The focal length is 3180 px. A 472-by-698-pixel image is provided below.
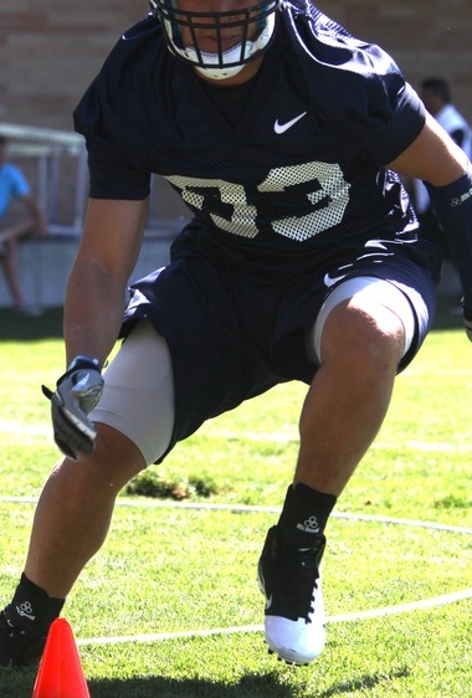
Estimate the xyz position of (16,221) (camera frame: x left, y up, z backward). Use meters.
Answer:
(2.57, 1.49, -37.29)

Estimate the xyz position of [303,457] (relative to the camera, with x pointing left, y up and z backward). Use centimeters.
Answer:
(-18, -28, -824)

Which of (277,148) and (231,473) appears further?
(231,473)

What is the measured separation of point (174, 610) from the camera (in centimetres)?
935

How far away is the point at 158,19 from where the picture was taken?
28.1 ft

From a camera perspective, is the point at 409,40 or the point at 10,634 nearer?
the point at 10,634

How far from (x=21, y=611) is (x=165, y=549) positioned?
2.66 meters

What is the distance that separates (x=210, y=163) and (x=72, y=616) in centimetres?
157

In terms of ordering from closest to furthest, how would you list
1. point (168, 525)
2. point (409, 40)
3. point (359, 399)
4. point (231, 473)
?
1. point (359, 399)
2. point (168, 525)
3. point (231, 473)
4. point (409, 40)

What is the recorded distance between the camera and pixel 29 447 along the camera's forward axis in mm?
15215

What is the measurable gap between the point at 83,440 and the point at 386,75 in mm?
1474

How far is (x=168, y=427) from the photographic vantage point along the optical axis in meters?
8.53

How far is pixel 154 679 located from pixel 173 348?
3.57ft

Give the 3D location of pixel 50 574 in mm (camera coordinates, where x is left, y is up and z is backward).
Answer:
(485, -589, -8314)

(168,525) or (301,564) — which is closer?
(301,564)

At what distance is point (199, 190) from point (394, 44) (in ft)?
105

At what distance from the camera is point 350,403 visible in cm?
803

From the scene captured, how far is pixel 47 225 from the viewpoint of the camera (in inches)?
1383

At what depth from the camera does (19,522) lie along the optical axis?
11848 mm

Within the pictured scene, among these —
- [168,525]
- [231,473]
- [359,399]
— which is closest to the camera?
[359,399]

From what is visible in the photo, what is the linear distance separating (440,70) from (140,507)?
28.9 metres

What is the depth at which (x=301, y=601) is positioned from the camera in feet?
26.5

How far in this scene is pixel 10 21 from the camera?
38.2 metres
